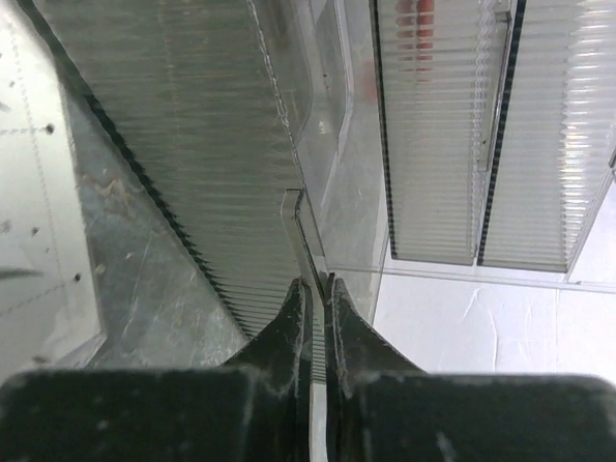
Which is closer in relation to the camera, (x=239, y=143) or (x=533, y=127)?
(x=239, y=143)

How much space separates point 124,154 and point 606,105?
0.17m

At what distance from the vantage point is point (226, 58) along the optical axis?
102 millimetres

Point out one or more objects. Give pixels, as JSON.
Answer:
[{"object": "tall clear drawer organizer", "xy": [530, 122]}]

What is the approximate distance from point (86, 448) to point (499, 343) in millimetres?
597

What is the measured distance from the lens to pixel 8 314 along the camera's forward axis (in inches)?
3.80

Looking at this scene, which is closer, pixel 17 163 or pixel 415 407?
pixel 415 407

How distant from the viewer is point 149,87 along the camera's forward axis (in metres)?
0.11

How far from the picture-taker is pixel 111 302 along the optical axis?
0.13 m

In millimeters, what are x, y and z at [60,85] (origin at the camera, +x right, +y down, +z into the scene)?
(-58, -34, 107)

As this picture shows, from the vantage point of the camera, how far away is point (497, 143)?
0.19m

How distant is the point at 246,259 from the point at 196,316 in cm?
3.2

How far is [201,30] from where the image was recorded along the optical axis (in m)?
0.10

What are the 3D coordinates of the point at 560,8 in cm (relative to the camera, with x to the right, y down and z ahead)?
(8.5, -7.4, 14.6)

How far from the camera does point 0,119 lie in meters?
0.09

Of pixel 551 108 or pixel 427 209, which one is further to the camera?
pixel 427 209

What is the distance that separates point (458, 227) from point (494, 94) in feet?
0.27

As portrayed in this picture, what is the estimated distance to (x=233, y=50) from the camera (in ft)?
0.33
